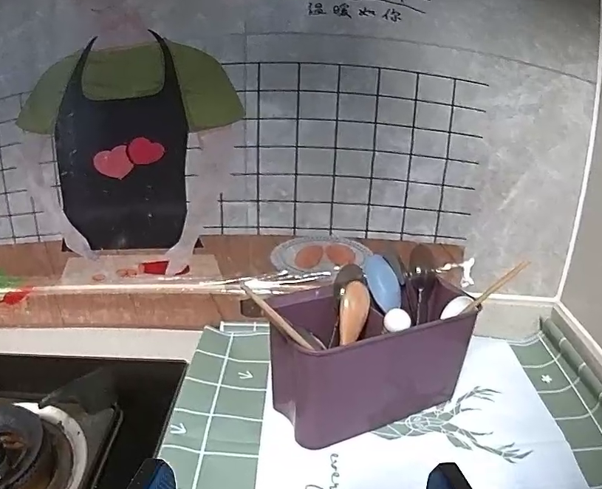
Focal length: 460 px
Prompt: is the spot at pixel (302, 217) behind the spot at pixel (317, 4) depth-wise
Write 1 for yes and 0 for no.
Response: 1

Prompt: What's the z-distance of the spot at pixel (272, 66) from the camera?
Response: 44.8 cm

Prompt: the spot at pixel (247, 135) or the spot at pixel (435, 392) nearer to camera
Response: The spot at pixel (435, 392)

Prompt: How far is the spot at pixel (464, 18) from where the picture was taken?
Response: 42.3 cm

